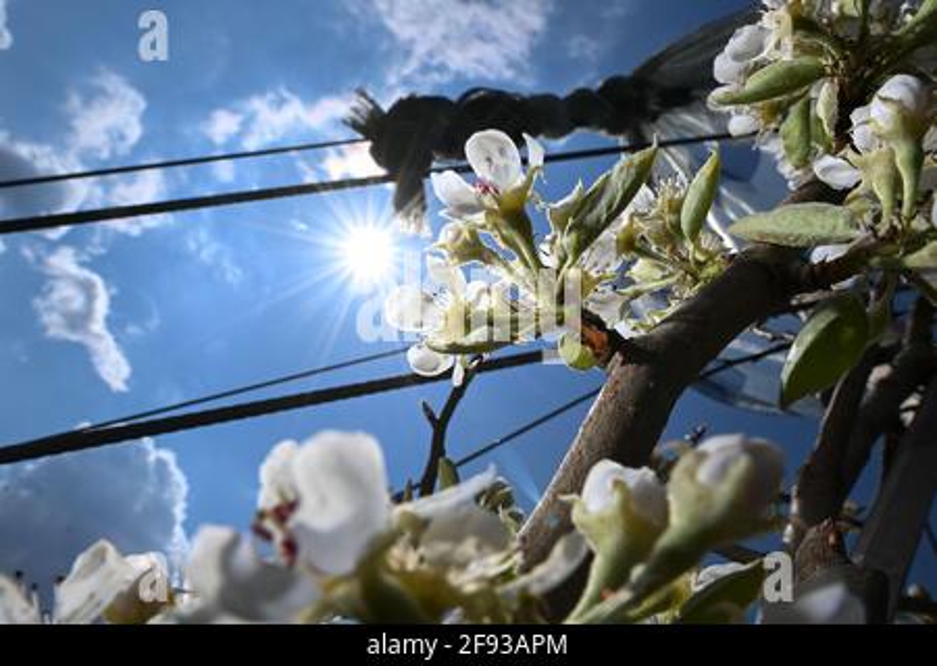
<question>Figure out the length of the flower bud near (x=713, y=506).
Options: 1 inch | 3 inches | 2 inches</question>
<answer>1 inch</answer>
<question>camera to the flower petal near (x=338, y=500) distance pls
Options: 5 inches | 2 inches | 7 inches | 3 inches</question>
<answer>7 inches</answer>
<question>1.3 inches: is the flower bud near (x=713, y=506) wider than that?
Options: Yes | No</question>
<answer>No</answer>
